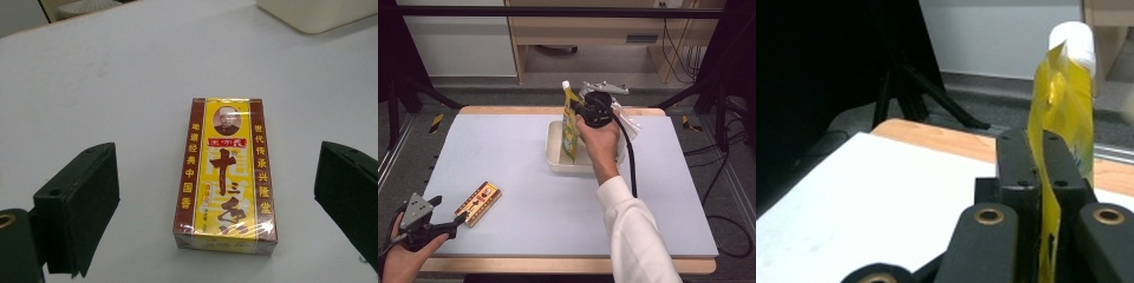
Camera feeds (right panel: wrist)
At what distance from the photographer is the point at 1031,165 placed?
0.092 metres

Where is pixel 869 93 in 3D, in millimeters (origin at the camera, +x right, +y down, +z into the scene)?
(-339, -221, 1733)

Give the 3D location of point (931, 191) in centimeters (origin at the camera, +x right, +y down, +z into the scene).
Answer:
(-1.4, 6.1, 44.1)

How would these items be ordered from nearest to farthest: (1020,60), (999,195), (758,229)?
(999,195)
(758,229)
(1020,60)

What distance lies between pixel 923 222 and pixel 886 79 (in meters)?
1.189

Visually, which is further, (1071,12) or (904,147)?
(1071,12)

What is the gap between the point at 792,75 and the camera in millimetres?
1437

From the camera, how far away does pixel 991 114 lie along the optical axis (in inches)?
64.60

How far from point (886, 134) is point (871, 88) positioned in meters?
1.182

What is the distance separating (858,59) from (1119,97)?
111.9cm

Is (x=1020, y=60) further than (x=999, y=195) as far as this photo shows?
Yes

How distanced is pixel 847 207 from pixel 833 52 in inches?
46.58

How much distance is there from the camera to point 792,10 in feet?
4.395

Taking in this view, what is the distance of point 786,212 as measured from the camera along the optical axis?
1.629ft

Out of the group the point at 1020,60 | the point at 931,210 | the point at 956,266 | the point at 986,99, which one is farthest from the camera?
the point at 986,99

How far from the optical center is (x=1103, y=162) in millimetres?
416

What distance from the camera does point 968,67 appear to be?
1710 mm

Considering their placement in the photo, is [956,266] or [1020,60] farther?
[1020,60]

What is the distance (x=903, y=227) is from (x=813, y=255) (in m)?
0.103

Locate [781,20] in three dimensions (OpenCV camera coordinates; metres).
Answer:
(-0.560, -0.421, 1.331)

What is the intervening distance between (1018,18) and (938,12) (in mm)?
381

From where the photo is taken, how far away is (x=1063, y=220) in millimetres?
79

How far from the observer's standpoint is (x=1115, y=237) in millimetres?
61
